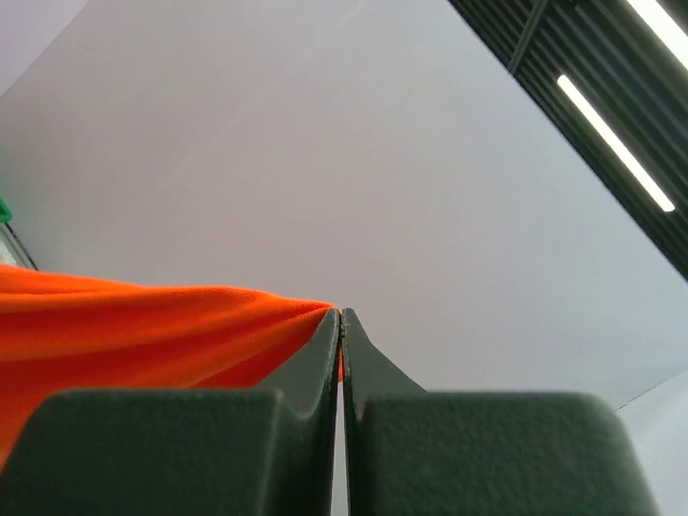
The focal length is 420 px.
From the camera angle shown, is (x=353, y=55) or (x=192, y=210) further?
(x=192, y=210)

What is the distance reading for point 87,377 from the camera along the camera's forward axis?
0.556 feet

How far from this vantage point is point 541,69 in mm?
3372

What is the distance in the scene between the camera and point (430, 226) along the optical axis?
0.74m

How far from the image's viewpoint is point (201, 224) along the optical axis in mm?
831

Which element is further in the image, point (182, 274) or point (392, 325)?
point (182, 274)

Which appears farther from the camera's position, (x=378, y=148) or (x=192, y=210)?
(x=192, y=210)

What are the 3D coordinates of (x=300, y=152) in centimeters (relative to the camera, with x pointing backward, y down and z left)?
(-78.6, -20.6, 8.2)

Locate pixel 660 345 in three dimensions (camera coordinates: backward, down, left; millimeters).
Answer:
(-662, 131, -501)

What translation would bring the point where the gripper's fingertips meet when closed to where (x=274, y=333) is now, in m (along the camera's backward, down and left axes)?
(-0.010, 0.008, 0.025)

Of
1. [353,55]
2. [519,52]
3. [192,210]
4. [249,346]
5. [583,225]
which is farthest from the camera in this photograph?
[519,52]

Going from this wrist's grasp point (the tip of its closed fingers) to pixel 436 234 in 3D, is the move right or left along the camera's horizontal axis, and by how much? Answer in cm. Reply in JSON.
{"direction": "right", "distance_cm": 16.3}

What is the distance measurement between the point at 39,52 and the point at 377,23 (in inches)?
27.71

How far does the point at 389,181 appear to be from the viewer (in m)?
0.75

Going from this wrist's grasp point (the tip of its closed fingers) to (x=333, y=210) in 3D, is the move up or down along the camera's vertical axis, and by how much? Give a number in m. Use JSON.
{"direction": "up", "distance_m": 0.116}

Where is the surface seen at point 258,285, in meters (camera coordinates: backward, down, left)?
(-0.813, 0.044, 0.165)

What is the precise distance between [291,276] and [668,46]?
9.955 ft

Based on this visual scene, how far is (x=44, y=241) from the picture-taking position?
35.84 inches

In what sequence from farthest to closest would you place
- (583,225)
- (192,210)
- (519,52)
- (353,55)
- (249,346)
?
(519,52)
(192,210)
(353,55)
(583,225)
(249,346)

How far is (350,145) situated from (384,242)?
0.609 feet

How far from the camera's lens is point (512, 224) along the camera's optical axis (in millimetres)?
710

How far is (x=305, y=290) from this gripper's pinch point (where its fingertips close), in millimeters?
649

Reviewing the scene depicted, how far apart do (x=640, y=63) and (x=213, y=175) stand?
320.1cm

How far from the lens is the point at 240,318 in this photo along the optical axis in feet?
0.53

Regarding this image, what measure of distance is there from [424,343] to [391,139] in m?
0.37

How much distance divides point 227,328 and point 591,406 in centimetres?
14.6

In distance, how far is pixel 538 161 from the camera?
69.9 centimetres
